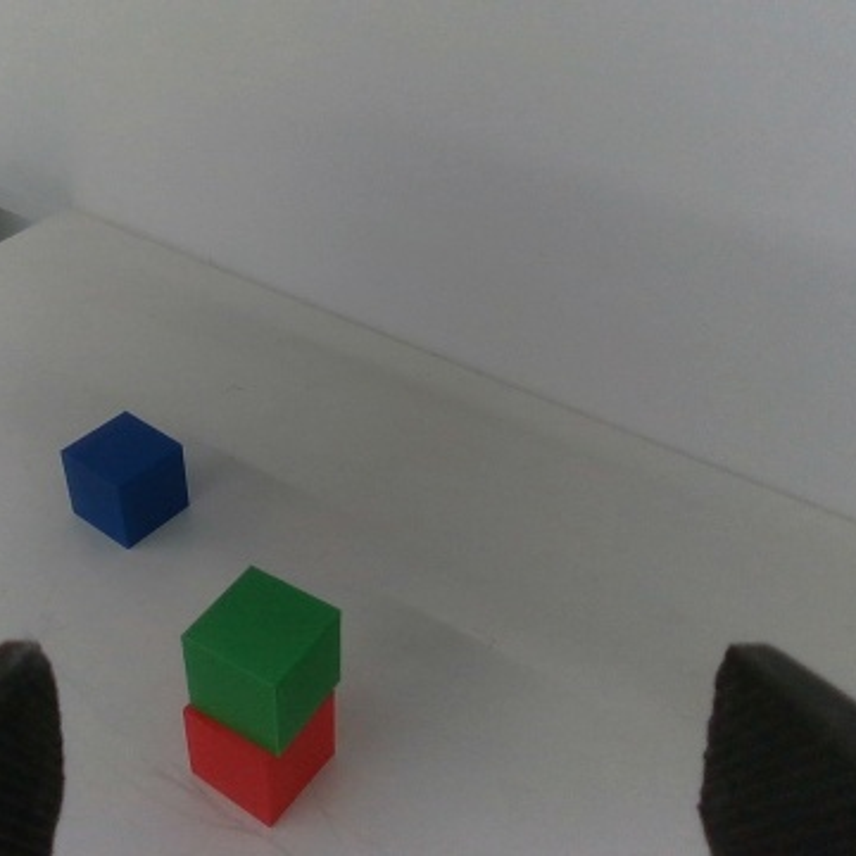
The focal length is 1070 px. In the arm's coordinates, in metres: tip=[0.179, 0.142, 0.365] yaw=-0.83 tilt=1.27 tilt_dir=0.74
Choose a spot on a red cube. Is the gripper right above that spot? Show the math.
Red cube: at (262, 781)
Going straight down, the gripper lands: below the image
Error right in the image ~ -0.034 m
Error up in the image ~ 0.212 m
Image right, in the arm's axes = (cos(yaw), sin(yaw)) = (cos(-0.83), sin(-0.83)) = (0.675, -0.738)
Image up, in the arm's axes = (-sin(yaw), cos(yaw)) = (0.738, 0.675)
Move = error right * image right + error up * image up = -0.034 * (0.675, -0.738) + 0.212 * (0.738, 0.675) = (0.134, 0.168) m
Goal = tip + move = (0.179, 0.142) + (0.134, 0.168) = (0.313, 0.310) m
Length of the move = sqrt(0.134**2 + 0.168**2) = 0.215 m
Lined up (within 0.02 m)? 0.215 >= 0.02, so no
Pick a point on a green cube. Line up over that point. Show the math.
Green cube: at (262, 640)
Going straight down, the gripper lands: below the image
Error right in the image ~ -0.033 m
Error up in the image ~ 0.228 m
Image right, in the arm's axes = (cos(yaw), sin(yaw)) = (cos(-0.83), sin(-0.83)) = (0.675, -0.738)
Image up, in the arm's axes = (-sin(yaw), cos(yaw)) = (0.738, 0.675)
Move = error right * image right + error up * image up = -0.033 * (0.675, -0.738) + 0.228 * (0.738, 0.675) = (0.146, 0.178) m
Goal = tip + move = (0.179, 0.142) + (0.146, 0.178) = (0.325, 0.320) m
Length of the move = sqrt(0.146**2 + 0.178**2) = 0.230 m
Lined up before moving (within 0.02 m)? 0.230 >= 0.02, so no
